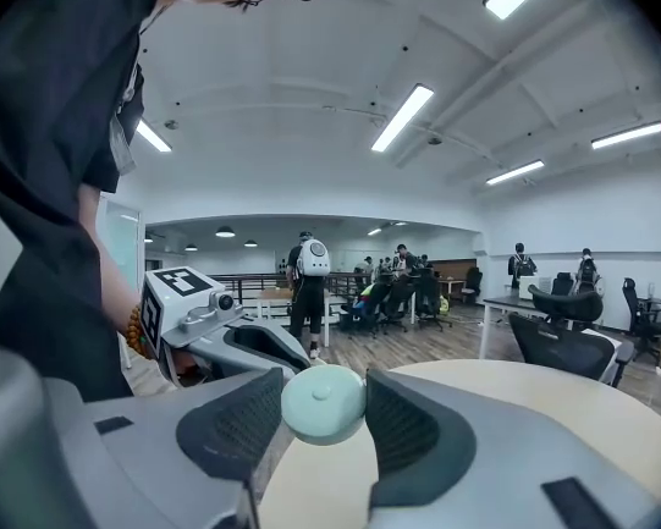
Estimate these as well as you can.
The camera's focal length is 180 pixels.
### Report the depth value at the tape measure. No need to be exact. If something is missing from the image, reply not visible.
Depth: 0.1 m.

